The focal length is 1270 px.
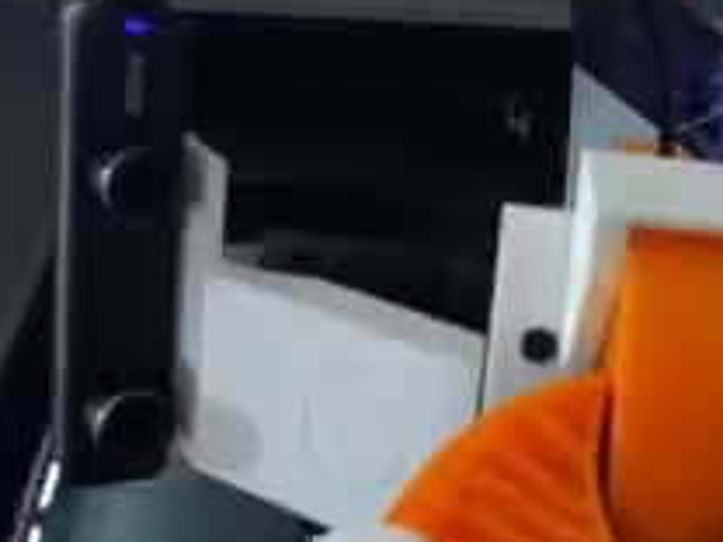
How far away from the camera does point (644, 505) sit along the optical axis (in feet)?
0.45

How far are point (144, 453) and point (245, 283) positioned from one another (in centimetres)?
5.8

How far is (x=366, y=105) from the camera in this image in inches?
132.64

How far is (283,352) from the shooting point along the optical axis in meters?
0.34

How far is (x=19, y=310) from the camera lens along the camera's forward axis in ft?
8.84

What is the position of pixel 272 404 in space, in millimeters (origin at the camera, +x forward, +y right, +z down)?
(344, -22, 35)

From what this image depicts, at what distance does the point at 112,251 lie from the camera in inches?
14.02

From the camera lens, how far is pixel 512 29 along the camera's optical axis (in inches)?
137.77

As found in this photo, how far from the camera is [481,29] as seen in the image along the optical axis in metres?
3.51

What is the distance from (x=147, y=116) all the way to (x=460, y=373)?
0.11 metres

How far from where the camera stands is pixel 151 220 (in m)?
0.35

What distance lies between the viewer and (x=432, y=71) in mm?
3440

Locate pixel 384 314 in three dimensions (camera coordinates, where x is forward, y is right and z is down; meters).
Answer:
(0.334, 0.006, 0.011)

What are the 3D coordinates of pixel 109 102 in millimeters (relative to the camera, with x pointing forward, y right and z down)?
(350, -62, -43)
